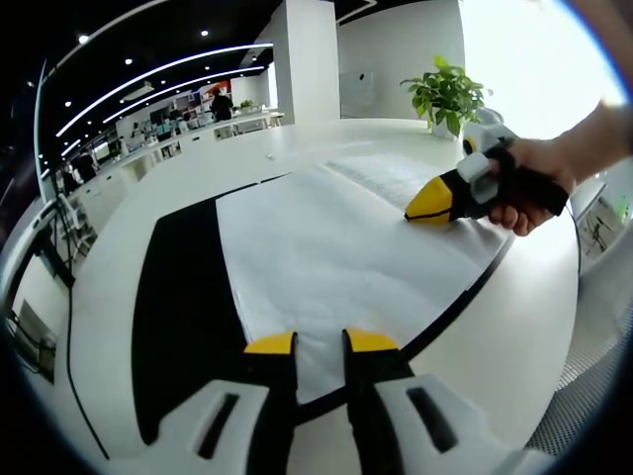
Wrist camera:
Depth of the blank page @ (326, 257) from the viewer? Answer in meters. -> about 0.17 m
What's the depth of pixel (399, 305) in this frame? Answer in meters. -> about 0.13 m
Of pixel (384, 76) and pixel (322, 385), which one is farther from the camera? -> pixel (384, 76)
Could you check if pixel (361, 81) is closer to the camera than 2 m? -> no
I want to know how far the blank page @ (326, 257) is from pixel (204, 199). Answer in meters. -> about 0.25 m
